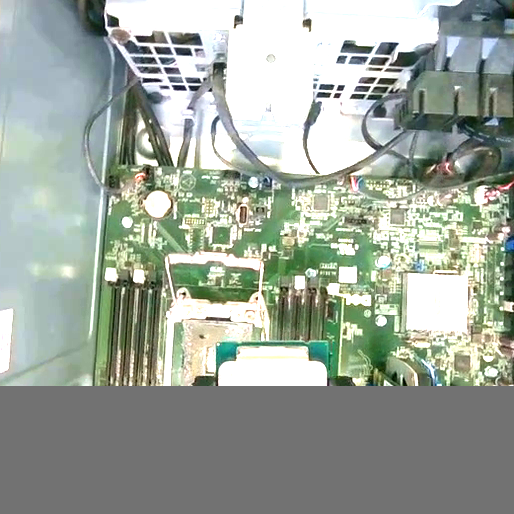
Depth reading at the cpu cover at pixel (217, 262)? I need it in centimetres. Approximately 29.4 cm.
